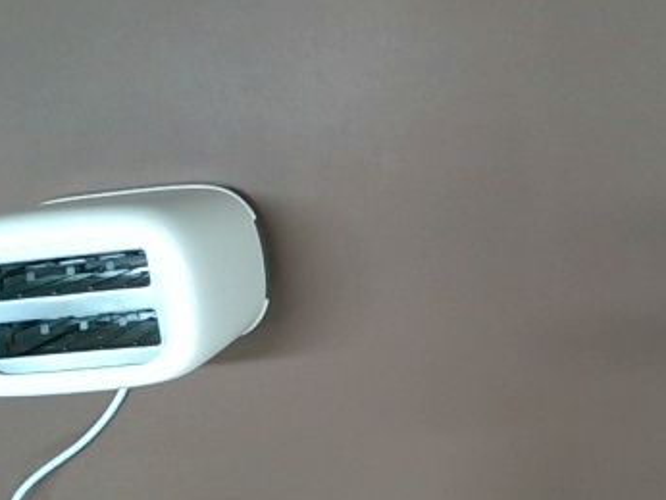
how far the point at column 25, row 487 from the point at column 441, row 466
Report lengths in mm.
approximately 403mm
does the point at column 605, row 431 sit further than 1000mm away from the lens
no
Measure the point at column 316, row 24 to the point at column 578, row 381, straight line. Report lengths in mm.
approximately 378mm
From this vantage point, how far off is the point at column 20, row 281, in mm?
approximately 567mm
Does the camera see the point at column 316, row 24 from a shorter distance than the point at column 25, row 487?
yes
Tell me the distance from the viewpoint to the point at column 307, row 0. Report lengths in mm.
approximately 629mm
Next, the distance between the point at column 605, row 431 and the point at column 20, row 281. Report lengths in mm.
approximately 488mm
